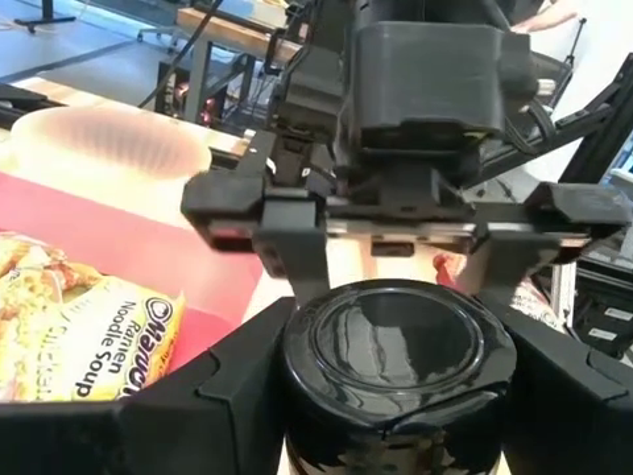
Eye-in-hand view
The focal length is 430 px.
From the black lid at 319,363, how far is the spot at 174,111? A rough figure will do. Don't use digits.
two hundred forty-four centimetres
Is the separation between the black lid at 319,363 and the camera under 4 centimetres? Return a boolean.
false
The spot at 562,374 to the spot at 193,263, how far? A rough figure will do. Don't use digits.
thirty centimetres
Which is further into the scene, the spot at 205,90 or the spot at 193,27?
the spot at 205,90
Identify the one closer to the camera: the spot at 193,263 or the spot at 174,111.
the spot at 193,263
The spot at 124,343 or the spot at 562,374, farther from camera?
the spot at 124,343
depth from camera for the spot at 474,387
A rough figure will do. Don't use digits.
seven centimetres
